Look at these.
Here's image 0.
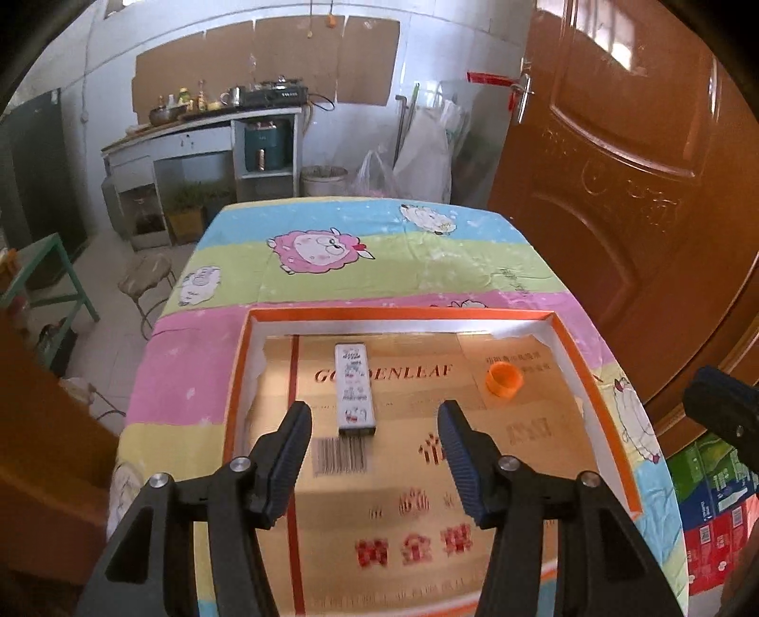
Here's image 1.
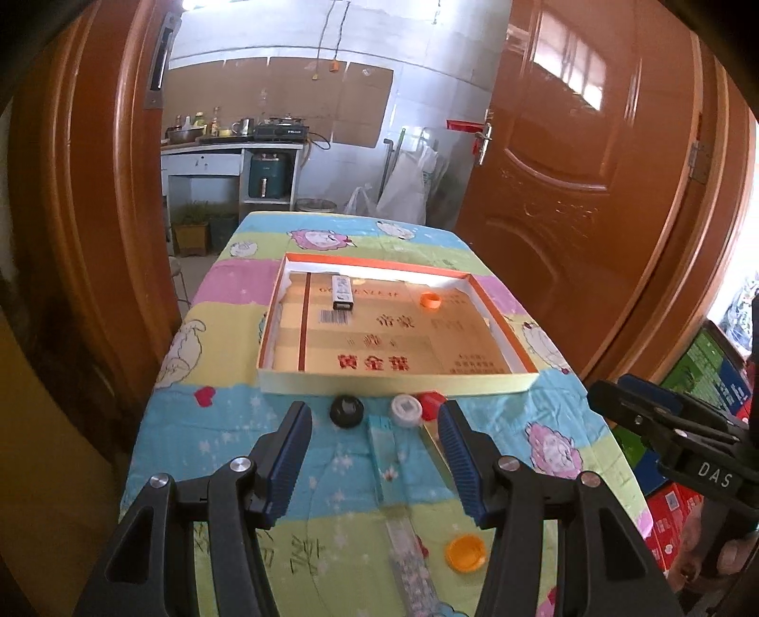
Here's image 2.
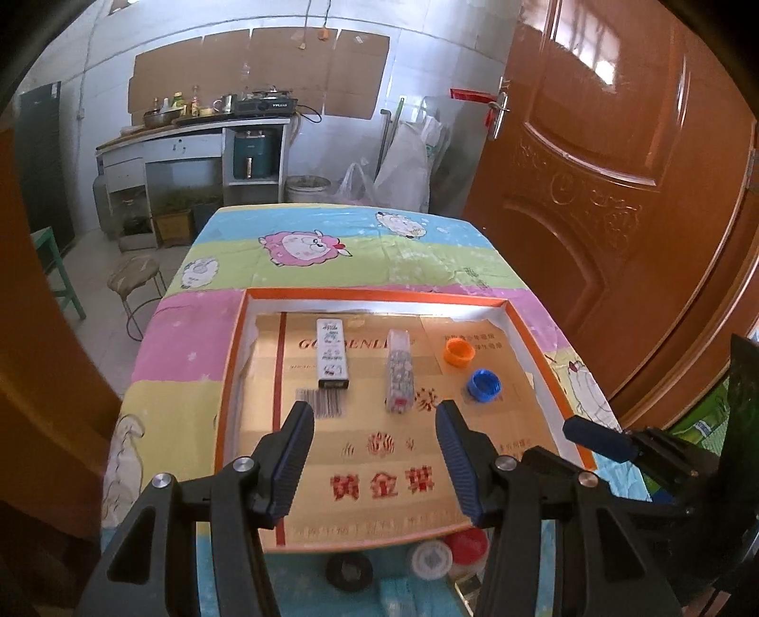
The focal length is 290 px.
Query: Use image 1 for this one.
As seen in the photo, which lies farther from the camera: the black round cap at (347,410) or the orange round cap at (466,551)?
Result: The black round cap
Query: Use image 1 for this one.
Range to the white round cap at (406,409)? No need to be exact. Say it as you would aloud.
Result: Two hundred fifty-seven millimetres
